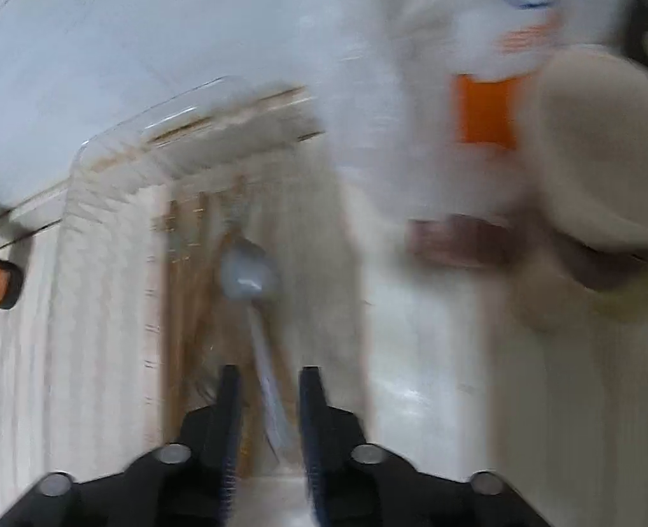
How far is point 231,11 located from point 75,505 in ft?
0.811

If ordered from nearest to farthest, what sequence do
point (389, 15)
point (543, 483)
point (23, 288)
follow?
point (389, 15), point (543, 483), point (23, 288)

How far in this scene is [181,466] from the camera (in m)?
0.069

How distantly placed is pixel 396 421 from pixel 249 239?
0.167m

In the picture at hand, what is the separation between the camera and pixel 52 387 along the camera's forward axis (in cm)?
30.8

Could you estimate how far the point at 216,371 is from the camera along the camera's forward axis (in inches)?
10.49

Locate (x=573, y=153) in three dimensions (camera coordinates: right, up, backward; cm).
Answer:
(7.1, 3.1, -9.1)

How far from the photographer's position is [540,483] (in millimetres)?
185

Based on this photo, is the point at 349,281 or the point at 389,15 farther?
the point at 349,281

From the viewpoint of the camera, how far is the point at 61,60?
201mm

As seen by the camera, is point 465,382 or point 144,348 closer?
point 465,382

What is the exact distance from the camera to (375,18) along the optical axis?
0.156 m

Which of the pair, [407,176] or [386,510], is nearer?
[386,510]

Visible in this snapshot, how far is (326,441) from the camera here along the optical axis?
0.273 feet

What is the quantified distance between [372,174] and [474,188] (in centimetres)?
6.4

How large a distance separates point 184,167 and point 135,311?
0.132 meters

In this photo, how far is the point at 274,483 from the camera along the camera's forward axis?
0.229 m

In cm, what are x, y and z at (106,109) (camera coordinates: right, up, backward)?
(-16.5, 12.3, -25.7)

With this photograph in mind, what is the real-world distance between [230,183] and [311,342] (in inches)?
5.92

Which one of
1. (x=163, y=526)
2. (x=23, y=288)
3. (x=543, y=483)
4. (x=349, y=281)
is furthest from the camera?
(x=23, y=288)

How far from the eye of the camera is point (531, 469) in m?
0.190

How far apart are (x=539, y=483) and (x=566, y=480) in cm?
1.9

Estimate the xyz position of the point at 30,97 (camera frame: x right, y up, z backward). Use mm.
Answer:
(-219, 132, -221)
